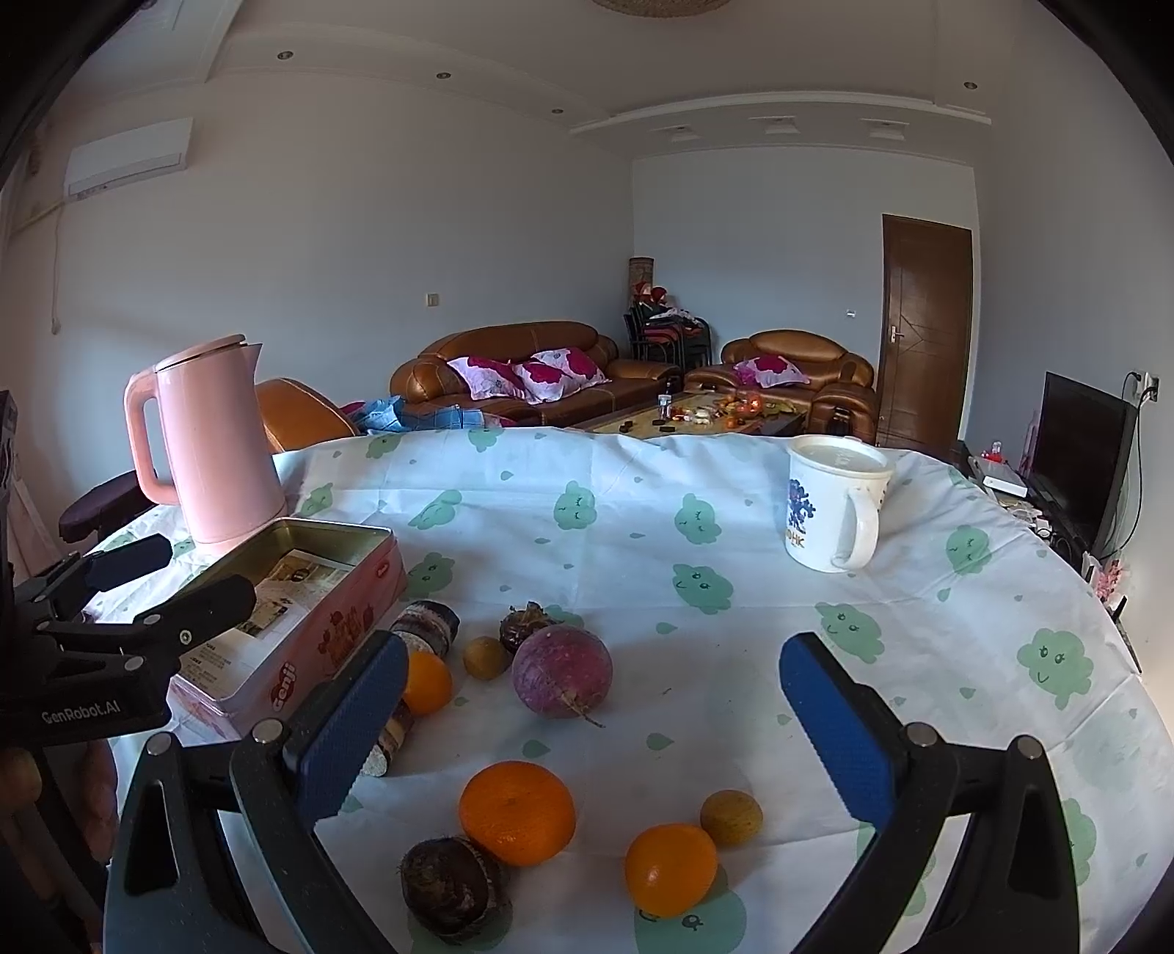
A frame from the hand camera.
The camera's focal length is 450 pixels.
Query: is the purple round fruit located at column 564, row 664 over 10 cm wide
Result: Nope
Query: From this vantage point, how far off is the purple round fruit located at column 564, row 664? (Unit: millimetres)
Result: 209 mm
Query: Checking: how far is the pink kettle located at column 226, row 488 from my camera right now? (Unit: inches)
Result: 14.6 in
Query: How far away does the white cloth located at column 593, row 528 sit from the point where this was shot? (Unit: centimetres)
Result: 42.8 cm
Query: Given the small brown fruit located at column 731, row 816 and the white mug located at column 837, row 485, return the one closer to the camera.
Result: The small brown fruit
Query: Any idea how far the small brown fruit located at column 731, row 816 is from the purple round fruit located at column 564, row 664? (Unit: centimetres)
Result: 10.7 cm
